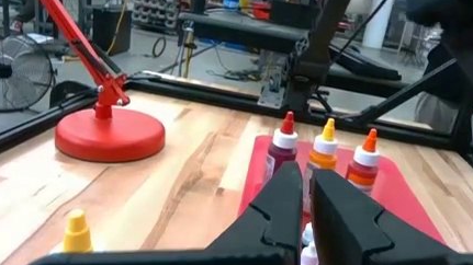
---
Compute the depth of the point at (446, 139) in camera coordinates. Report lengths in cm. 81.2
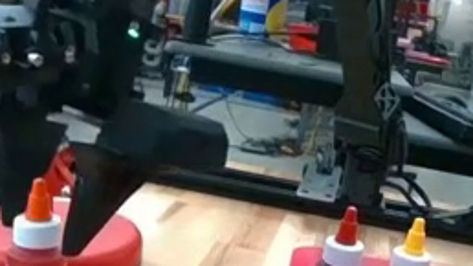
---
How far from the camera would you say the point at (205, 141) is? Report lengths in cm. 34.3
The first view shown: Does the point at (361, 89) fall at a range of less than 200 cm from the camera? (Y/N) Y.
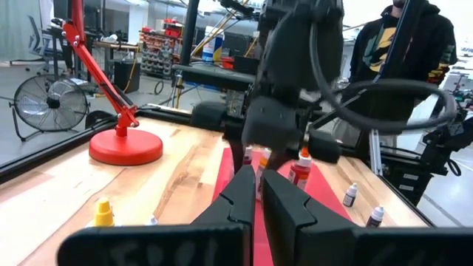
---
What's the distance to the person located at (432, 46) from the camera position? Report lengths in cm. 110.7
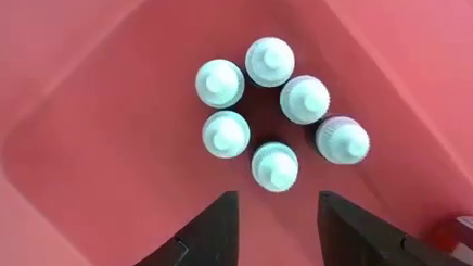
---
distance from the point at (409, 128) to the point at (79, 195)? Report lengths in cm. 16.1
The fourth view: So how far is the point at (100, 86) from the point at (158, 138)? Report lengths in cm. 3.5
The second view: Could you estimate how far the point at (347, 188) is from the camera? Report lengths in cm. 74.7
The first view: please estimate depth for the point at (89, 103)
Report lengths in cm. 67.3
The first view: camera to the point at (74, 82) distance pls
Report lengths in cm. 70.8
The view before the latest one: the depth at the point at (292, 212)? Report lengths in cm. 6.6
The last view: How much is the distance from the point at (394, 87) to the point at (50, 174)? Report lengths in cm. 16.8
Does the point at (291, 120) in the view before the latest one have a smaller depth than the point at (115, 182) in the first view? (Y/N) Y.
